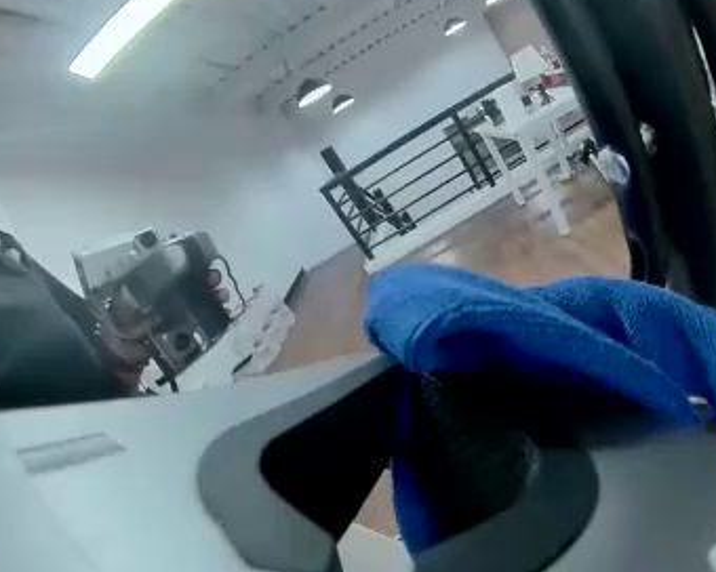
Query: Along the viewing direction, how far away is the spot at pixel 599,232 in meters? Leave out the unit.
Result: 1.49
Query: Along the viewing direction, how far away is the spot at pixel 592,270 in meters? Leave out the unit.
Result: 1.37
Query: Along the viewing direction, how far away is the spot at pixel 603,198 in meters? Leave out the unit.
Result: 1.66
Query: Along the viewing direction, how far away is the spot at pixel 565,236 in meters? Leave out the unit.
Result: 1.69
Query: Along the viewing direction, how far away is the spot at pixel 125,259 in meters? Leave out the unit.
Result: 0.29
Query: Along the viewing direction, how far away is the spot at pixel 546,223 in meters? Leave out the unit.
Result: 1.92
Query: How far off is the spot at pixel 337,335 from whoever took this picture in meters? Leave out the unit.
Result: 2.66
